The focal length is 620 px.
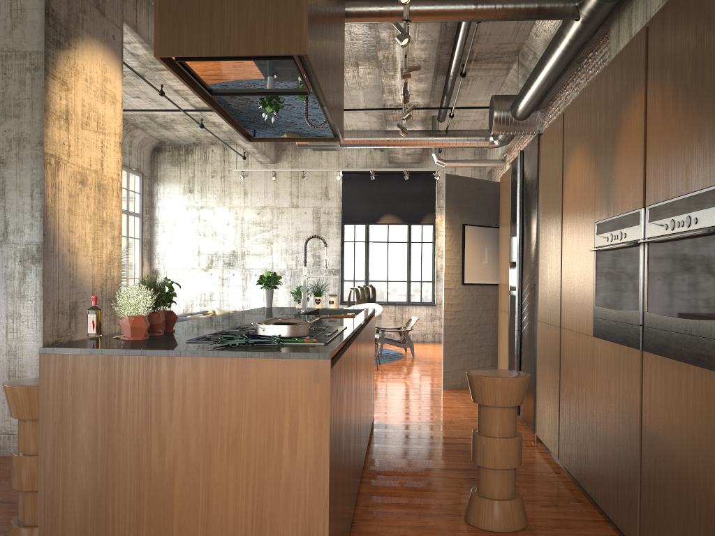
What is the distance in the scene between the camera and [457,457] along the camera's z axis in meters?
5.50

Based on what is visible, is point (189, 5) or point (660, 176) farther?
point (660, 176)

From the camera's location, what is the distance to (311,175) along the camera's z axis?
53.9 feet

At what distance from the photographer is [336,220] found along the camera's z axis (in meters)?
16.4

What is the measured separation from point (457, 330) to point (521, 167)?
297cm

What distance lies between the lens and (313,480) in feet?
8.37

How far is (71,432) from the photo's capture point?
2622 millimetres

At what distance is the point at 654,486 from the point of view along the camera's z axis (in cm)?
324

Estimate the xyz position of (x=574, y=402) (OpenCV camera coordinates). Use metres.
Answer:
(1.67, 0.88, 4.75)

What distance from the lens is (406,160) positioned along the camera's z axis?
624 inches

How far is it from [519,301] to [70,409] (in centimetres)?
526

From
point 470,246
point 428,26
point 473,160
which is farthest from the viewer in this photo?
point 473,160

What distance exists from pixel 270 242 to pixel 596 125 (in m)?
12.9

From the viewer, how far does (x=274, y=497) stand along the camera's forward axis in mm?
2565

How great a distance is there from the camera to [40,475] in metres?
2.63

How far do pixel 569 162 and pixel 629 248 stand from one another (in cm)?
154

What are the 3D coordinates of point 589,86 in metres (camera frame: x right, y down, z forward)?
(1.67, -1.45, 4.46)

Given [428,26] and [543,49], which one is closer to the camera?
[428,26]

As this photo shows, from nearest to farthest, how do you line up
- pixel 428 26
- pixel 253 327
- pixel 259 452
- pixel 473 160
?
pixel 259 452, pixel 253 327, pixel 428 26, pixel 473 160

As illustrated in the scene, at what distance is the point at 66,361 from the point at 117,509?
664 millimetres

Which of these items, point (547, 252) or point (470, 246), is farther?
point (470, 246)

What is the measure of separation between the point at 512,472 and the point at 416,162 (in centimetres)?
1287

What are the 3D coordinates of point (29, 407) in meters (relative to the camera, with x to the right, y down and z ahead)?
(-1.78, 0.65, 3.37)
